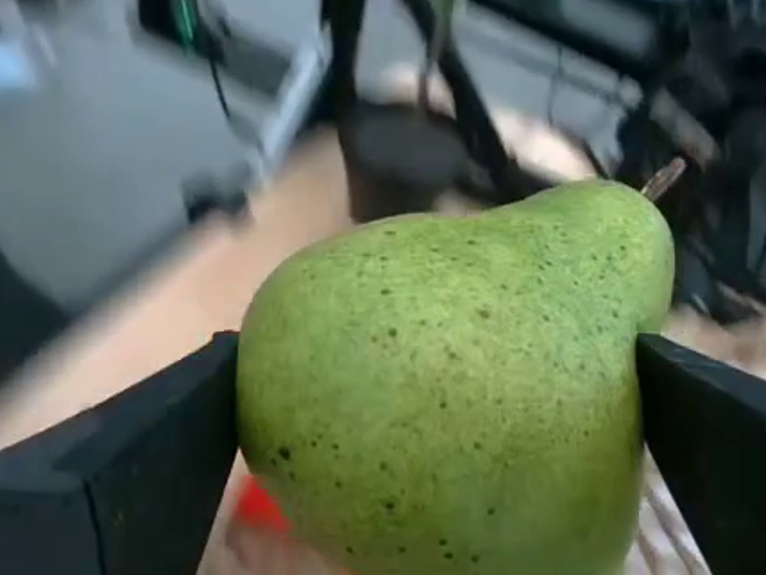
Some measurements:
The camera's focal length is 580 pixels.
### How far is the green pear from the end effector fingertips, in centimetres? Number only.
2.5

